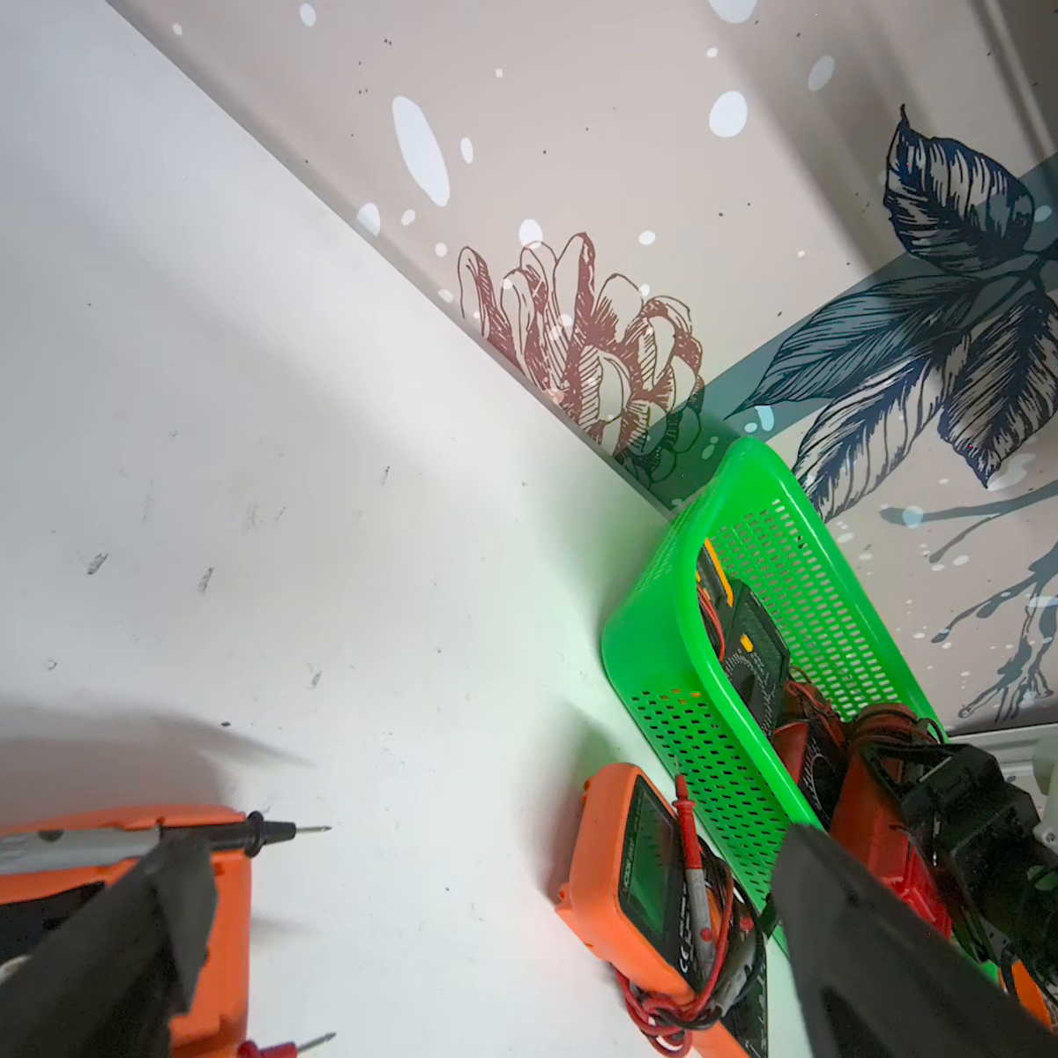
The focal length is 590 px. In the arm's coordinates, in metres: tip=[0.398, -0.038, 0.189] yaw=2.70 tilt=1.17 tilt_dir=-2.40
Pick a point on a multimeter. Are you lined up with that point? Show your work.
Multimeter: at (622, 909)
Spot straight below the gripper: (165, 883)
Error right in the image ≈ 0.185 m
Error up in the image ≈ -0.009 m
Image right, in the arm's axes = (cos(yaw), sin(yaw)) = (cos(2.70), sin(2.70)) = (-0.904, 0.427)
Image up, in the arm's axes = (-sin(yaw), cos(yaw)) = (-0.427, -0.904)
Move = error right · image right + error up · image up = 0.185 · (-0.904, 0.427) + (-0.009) · (-0.427, -0.904) = (-0.163, 0.087) m
New position = tip + move = (0.398, -0.038) + (-0.163, 0.087) = (0.235, 0.049) m
Length of the move = √((-0.163)² + 0.087²) = 0.185 m
Lined up (within 0.02 m)? 0.185 ≥ 0.02, so no
